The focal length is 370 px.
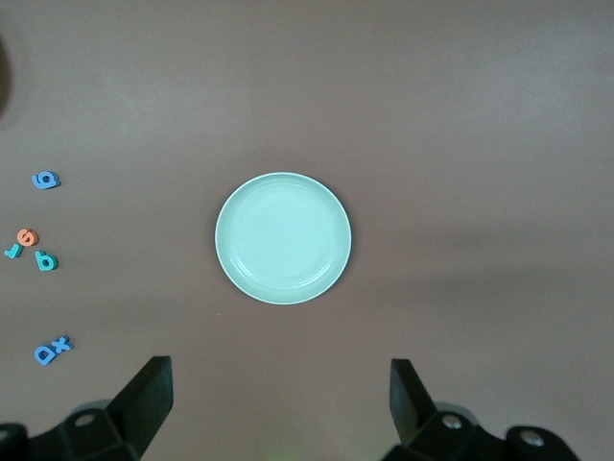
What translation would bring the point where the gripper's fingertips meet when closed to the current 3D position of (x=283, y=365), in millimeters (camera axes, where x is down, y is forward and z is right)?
(161, 450, -32)

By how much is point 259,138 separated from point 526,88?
1.263 feet

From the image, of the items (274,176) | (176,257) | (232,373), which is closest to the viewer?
(274,176)

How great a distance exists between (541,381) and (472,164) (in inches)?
15.19

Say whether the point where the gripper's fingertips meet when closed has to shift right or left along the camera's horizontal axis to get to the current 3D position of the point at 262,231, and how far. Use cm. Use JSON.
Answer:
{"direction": "left", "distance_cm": 6.0}

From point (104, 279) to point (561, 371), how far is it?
2.498 ft

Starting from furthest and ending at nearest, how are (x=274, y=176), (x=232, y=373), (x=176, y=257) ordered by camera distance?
1. (x=232, y=373)
2. (x=176, y=257)
3. (x=274, y=176)

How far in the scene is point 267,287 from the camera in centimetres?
57.4

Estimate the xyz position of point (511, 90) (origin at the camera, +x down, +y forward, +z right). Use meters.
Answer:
(-0.200, 0.520, 0.286)

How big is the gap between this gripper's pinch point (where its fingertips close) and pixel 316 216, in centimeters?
40.1

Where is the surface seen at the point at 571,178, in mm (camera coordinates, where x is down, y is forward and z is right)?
(-80, 545, 388)

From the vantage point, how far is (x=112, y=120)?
1.756 ft

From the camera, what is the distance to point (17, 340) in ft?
2.003

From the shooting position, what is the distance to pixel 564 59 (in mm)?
511

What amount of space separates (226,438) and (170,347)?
19.4cm

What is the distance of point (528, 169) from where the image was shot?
21.37 inches

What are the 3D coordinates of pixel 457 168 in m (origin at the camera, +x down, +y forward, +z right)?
(-0.093, 0.544, 0.217)

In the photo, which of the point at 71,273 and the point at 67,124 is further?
the point at 71,273

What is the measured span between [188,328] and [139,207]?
0.682 feet

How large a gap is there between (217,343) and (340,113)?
1.342 ft

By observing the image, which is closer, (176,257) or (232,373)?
(176,257)

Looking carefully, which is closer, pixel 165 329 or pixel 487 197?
pixel 487 197

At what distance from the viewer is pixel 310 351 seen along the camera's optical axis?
1.993 ft

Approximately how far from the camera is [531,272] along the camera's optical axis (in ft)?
1.886

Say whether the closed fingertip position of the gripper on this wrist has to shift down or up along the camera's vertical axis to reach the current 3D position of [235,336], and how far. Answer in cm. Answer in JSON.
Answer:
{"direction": "down", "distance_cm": 11.1}

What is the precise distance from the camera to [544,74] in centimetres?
51.5

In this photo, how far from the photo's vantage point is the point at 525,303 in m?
0.586
